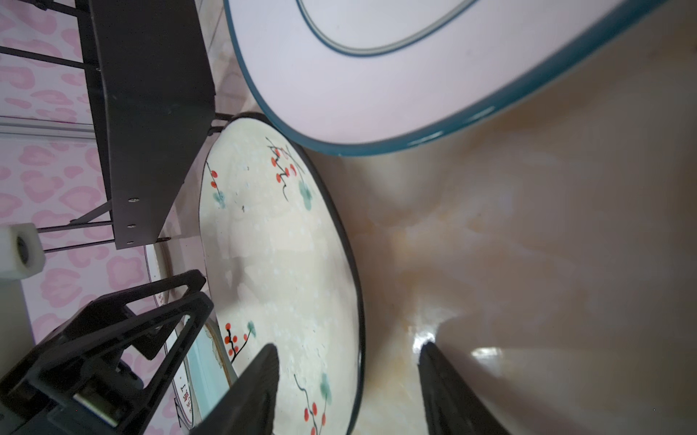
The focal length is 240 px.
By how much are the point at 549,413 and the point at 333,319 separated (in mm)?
86

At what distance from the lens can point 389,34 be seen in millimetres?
84

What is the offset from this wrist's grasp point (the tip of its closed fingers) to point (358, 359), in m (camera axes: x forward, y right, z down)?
(0.006, 0.005, 0.004)

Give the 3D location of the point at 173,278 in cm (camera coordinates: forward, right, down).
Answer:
(22.1, -15.7, 5.1)

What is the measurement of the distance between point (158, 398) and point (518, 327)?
20.0cm

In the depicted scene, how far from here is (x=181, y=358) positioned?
0.16m

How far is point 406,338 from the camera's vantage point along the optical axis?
108mm

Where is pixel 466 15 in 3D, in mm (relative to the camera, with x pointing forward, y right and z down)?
(66, 33, -51)

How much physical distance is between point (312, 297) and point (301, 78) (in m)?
0.11

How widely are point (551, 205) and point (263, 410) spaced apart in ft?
0.35

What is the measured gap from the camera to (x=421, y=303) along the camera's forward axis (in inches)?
3.95

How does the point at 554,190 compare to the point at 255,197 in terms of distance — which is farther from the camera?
the point at 255,197

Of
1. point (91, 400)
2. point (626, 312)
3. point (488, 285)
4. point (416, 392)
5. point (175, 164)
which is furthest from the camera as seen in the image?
point (175, 164)

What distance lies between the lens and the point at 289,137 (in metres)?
0.11

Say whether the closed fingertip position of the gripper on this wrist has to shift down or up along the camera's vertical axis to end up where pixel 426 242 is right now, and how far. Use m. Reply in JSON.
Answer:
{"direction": "up", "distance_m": 0.042}

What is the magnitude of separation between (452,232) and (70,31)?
0.75 m

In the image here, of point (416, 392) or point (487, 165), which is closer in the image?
point (487, 165)

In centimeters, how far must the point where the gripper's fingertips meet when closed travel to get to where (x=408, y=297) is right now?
3.4

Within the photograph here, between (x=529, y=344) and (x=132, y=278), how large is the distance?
0.90 meters

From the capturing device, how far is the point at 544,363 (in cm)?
7.4

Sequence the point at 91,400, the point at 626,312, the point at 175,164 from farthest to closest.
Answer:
the point at 175,164 > the point at 91,400 > the point at 626,312

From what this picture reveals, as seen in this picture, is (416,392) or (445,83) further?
(416,392)

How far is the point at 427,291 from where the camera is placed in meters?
0.10

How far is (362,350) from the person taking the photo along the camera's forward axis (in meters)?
0.10

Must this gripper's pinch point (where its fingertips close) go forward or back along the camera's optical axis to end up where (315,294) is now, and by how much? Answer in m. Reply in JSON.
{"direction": "forward", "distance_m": 0.041}

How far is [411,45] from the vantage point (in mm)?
78

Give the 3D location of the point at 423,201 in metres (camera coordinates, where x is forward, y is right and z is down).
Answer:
(0.093, 0.030, -0.006)
